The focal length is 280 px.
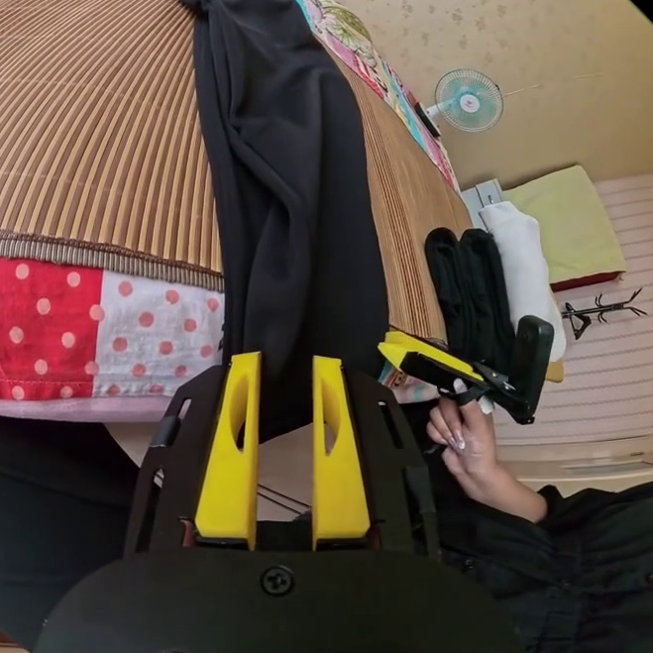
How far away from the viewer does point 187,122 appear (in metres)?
0.198

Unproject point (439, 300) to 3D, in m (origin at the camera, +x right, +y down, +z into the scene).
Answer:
(0.260, -0.063, 0.623)

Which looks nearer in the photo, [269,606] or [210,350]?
[269,606]

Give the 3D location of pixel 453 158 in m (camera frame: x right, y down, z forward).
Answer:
(1.009, -1.325, 1.892)

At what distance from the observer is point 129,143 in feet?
0.497

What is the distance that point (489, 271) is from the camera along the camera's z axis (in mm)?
583

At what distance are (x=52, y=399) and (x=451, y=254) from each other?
0.704 metres

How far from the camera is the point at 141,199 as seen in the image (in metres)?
0.155

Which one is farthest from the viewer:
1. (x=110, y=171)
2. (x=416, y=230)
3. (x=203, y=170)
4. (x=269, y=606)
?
(x=416, y=230)

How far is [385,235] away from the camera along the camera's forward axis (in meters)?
0.480

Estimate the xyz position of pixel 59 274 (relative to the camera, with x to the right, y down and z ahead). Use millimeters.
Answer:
(-147, -35, 111)

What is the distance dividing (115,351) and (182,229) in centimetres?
9.6

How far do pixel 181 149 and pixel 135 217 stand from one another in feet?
0.278

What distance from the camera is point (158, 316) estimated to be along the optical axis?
159 millimetres

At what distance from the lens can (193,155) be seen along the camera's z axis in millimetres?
196

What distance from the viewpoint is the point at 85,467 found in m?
0.134

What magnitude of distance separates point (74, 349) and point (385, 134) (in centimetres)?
83.2

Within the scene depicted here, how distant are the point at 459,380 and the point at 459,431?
66mm

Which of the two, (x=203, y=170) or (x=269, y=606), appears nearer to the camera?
(x=269, y=606)

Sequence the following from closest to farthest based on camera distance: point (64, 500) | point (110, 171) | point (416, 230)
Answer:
1. point (64, 500)
2. point (110, 171)
3. point (416, 230)

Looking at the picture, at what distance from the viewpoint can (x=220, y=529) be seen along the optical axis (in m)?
0.052

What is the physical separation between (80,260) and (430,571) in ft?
0.662

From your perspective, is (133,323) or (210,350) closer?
(133,323)
